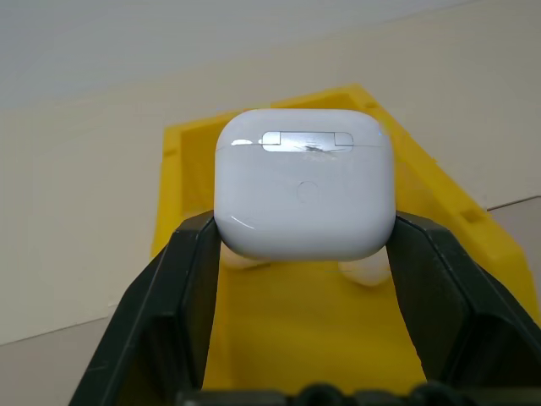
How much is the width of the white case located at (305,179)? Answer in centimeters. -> 4.9 cm
